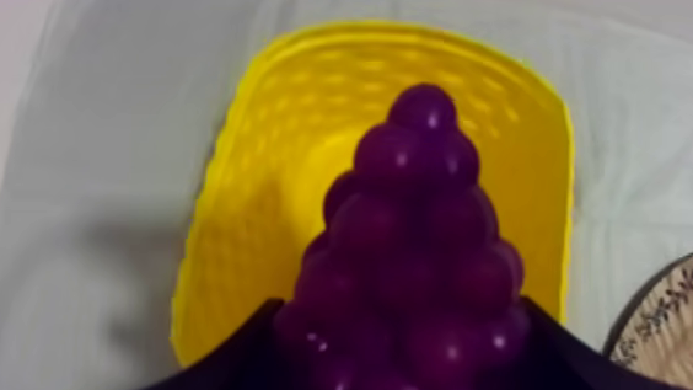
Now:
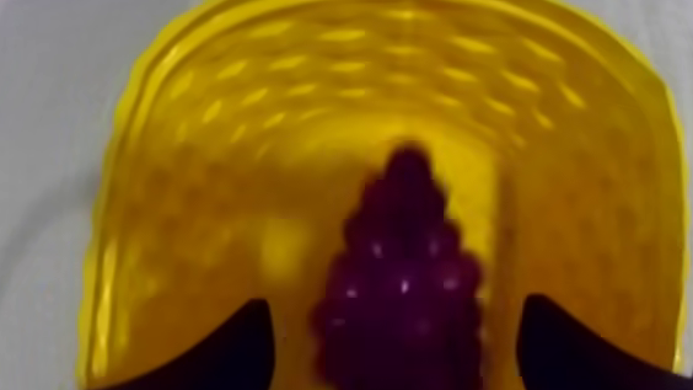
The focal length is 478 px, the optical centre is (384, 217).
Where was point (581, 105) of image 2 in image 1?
[517, 120]
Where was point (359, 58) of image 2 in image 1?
[377, 83]
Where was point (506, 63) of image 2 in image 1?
[472, 90]
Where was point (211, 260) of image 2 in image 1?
[264, 205]
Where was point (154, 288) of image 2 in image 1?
[233, 209]
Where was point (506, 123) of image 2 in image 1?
[470, 133]
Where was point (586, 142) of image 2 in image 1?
[520, 144]
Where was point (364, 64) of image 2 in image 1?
[380, 87]
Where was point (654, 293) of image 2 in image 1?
[553, 225]
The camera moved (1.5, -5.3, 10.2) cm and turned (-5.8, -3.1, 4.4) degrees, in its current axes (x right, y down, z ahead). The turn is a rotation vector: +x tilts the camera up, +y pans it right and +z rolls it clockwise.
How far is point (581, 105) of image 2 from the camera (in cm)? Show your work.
Match in image 1: (517, 120)
Lens distortion: too large to triangulate
Depth by eye ≈ 17.8 cm
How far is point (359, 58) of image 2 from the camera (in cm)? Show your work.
Match in image 1: (377, 83)
Lens distortion: too large to triangulate
Depth by eye ≈ 19.9 cm
